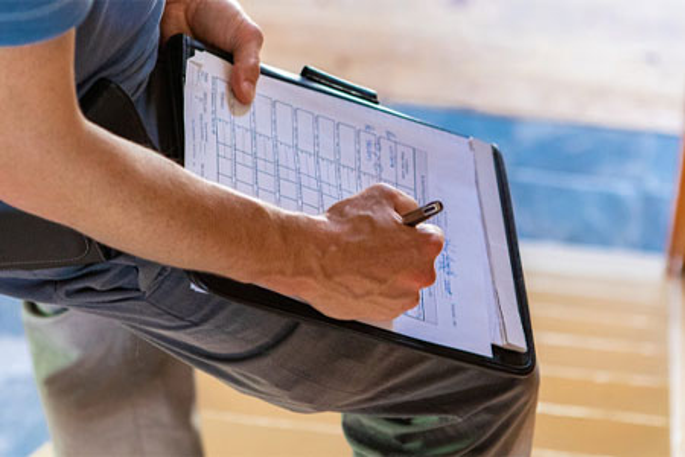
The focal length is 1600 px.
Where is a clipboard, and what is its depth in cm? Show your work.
Position in the image: (308, 313)
Edges: (165, 51), (533, 352)
Span in pixels = sqrt((533 - 165)^2 + (352 - 51)^2) = 475 px
Actual span ≈ 35.4 cm
Distance from the camera = focal length * actual span / span in pixels = 1600 * 35.4 / 475 = 119.2 cm
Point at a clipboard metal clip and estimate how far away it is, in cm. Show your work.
Position in the image: (340, 84)
Edges: (302, 70), (378, 99)
Span in pixels = sqrt((378 - 302)^2 + (99 - 70)^2) = 81 px
Actual span ≈ 6.6 cm
Distance from the camera = focal length * actual span / span in pixels = 1600 * 6.6 / 81 = 130.4 cm
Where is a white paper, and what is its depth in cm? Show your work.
Position in the image: (340, 168)
Edges: (187, 70), (489, 278)
Span in pixels = sqrt((489 - 187)^2 + (278 - 70)^2) = 367 px
Actual span ≈ 27.9 cm
Distance from the camera = focal length * actual span / span in pixels = 1600 * 27.9 / 367 = 121.6 cm
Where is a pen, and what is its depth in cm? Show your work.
Position in the image: (422, 214)
Edges: (402, 223), (442, 204)
Span in pixels = sqrt((442 - 402)^2 + (223 - 204)^2) = 44 px
Actual span ≈ 3.1 cm
Distance from the camera = focal length * actual span / span in pixels = 1600 * 3.1 / 44 = 112.7 cm
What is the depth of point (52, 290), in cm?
119.5
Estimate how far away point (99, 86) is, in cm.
111.9
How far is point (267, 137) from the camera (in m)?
1.210
